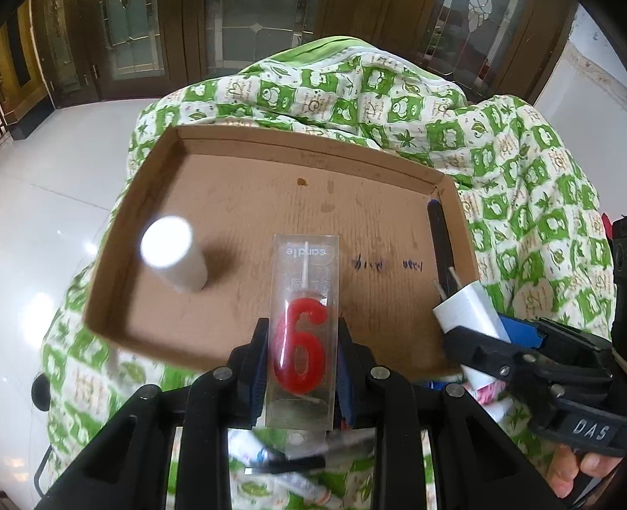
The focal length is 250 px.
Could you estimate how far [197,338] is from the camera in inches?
6.10

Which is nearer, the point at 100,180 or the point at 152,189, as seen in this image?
the point at 152,189

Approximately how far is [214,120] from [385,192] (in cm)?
21.3

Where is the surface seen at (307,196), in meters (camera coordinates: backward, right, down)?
(-0.228, -0.005, -0.054)

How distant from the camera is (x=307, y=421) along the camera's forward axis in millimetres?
89

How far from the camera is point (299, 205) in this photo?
0.724 feet

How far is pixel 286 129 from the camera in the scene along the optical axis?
0.860ft

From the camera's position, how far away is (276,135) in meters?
0.218

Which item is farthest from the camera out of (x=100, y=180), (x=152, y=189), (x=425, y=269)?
(x=100, y=180)

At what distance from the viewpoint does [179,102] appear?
0.778ft

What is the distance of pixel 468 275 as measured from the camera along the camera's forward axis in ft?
0.648

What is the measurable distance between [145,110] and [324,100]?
0.249 metres

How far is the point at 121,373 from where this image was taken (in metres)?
0.124

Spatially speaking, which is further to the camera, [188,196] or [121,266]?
[188,196]

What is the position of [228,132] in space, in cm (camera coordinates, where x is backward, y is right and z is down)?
(-21.2, -8.0, -11.7)

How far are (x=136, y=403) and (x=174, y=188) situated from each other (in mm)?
202

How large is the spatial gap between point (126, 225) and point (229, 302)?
10.2 cm

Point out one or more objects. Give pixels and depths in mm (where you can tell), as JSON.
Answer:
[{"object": "clear candle case", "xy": [302, 330]}, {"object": "cardboard tray", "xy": [247, 195], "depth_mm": 215}, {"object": "green-and-white patterned quilt", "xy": [517, 163]}, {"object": "white tiled floor", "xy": [46, 163]}]
